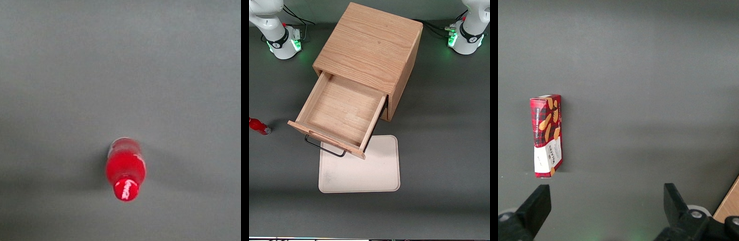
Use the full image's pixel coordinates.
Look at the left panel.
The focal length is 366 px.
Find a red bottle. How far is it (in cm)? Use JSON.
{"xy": [125, 169], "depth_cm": 42.3}
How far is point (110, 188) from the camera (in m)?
0.597
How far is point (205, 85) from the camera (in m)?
0.558
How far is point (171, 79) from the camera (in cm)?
55.6
